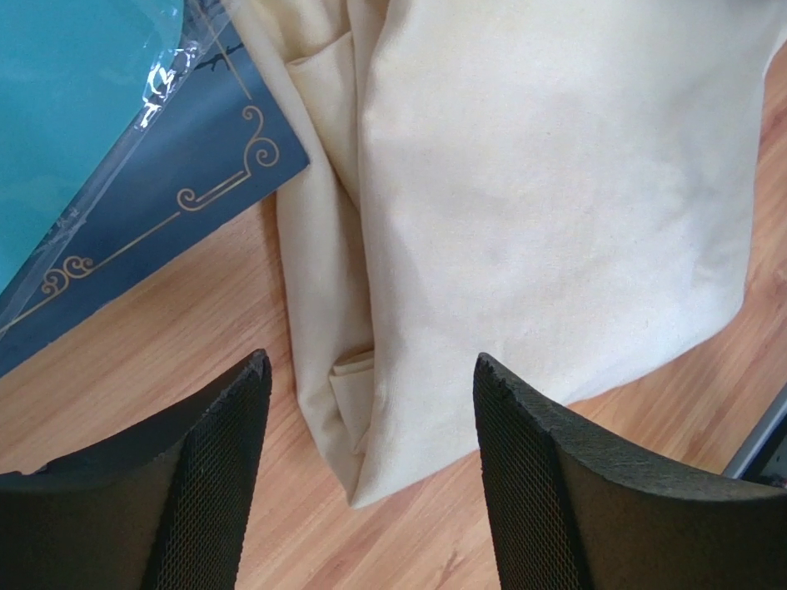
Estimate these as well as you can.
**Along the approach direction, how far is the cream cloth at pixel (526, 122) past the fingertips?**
8.2 centimetres.

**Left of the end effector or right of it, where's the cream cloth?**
Right.

